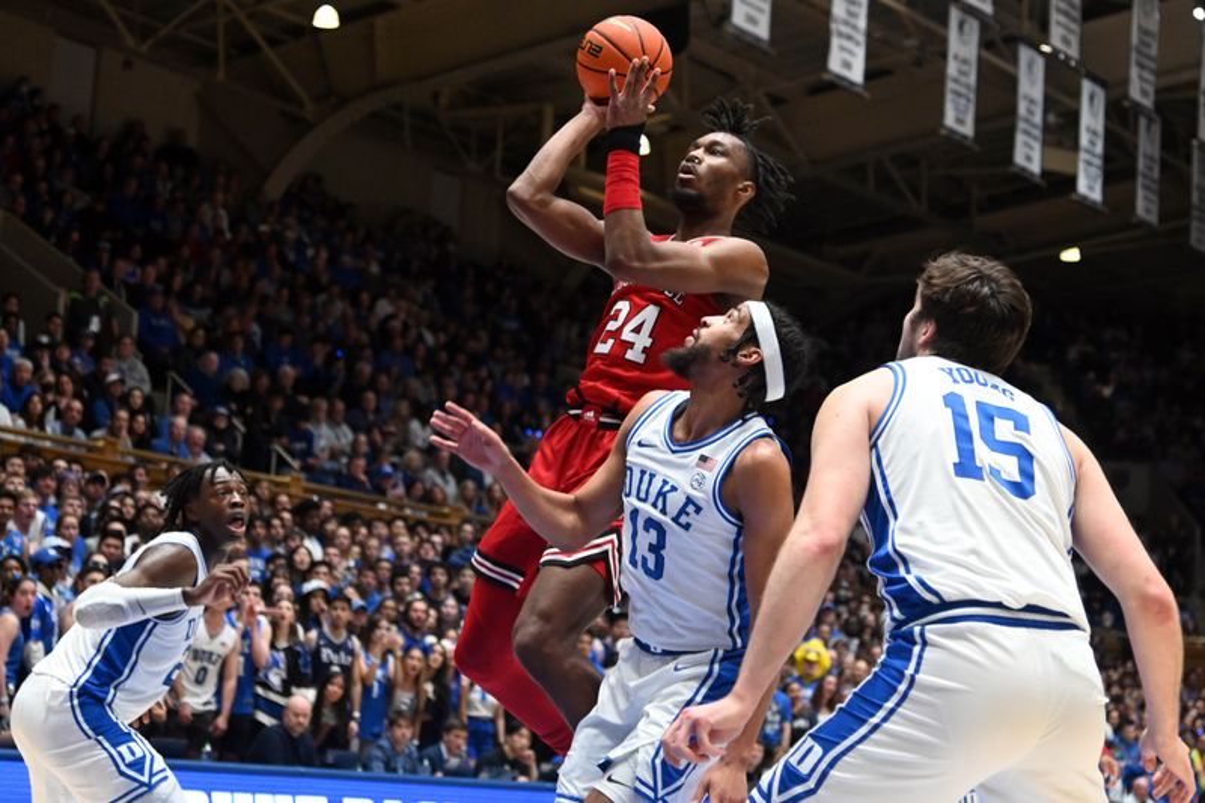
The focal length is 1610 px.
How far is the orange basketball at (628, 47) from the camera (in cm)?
509.8
